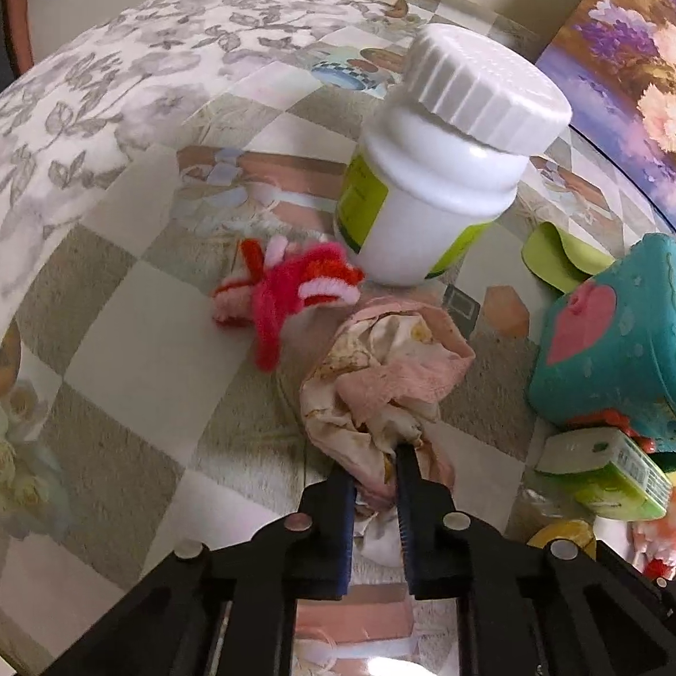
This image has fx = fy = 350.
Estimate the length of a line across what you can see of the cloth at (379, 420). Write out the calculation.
Real span ≈ 8.8 cm
Opposite edges: (360, 536), (399, 299)
Span in pixels = √((399 - 360)² + (536 - 299)²) = 240 px
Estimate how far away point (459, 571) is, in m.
0.066
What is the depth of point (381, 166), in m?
0.095
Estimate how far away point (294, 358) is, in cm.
13.3
